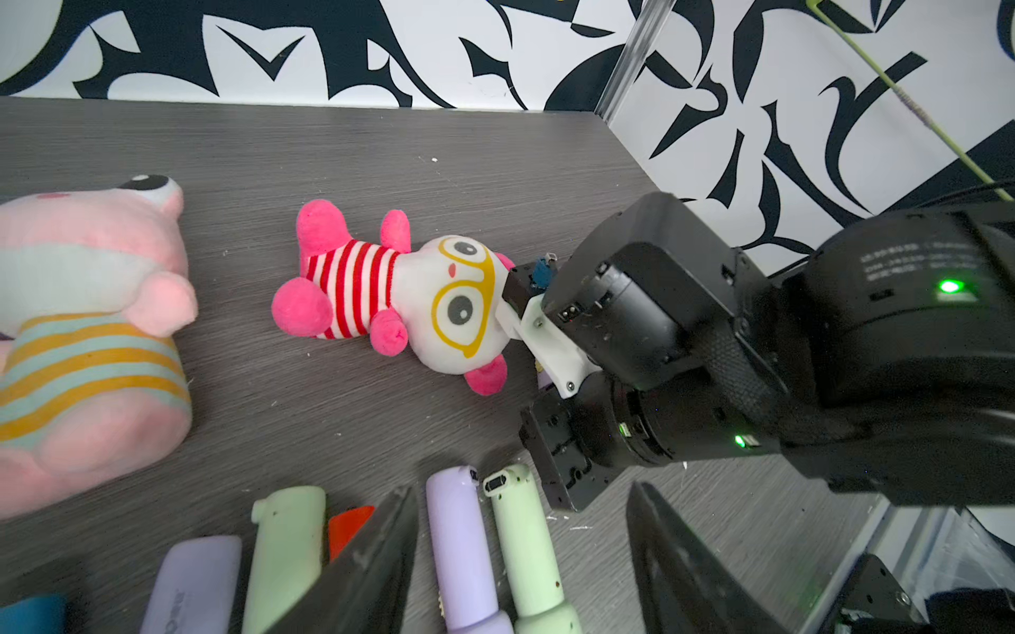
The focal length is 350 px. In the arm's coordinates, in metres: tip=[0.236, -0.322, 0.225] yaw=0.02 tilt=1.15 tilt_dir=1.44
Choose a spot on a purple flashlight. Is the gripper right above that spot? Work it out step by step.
Purple flashlight: pixel (459, 548)
Where the gripper would land: (420, 562)
Error right in the image ≈ 0.020 m
Error up in the image ≈ 0.006 m
Image right, in the arm's axes = (cos(yaw), sin(yaw)) = (cos(0.02), sin(0.02)) = (1.000, 0.020)
Image up, in the arm's axes = (-sin(yaw), cos(yaw)) = (-0.020, 1.000)
Move = error right × image right + error up × image up = 0.020 × (1.000, 0.020) + 0.006 × (-0.020, 1.000) = (0.020, 0.006) m
Target = tip + move = (0.236, -0.322) + (0.020, 0.006) = (0.256, -0.316) m
Distance to move = √(0.020² + 0.006²) = 0.021 m
Lined up (within 0.02 m)? 0.021 ≥ 0.02, so no
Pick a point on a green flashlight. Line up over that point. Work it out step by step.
Green flashlight: pixel (525, 548)
Where the gripper would land: (420, 562)
Error right in the image ≈ 0.069 m
Error up in the image ≈ 0.008 m
Image right, in the arm's axes = (cos(yaw), sin(yaw)) = (cos(0.02), sin(0.02)) = (1.000, 0.020)
Image up, in the arm's axes = (-sin(yaw), cos(yaw)) = (-0.020, 1.000)
Move = error right × image right + error up × image up = 0.069 × (1.000, 0.020) + 0.008 × (-0.020, 1.000) = (0.069, 0.009) m
Target = tip + move = (0.236, -0.322) + (0.069, 0.009) = (0.305, -0.313) m
Distance to move = √(0.069² + 0.009²) = 0.070 m
Already lined up (within 0.02 m)? 0.070 ≥ 0.02, so no
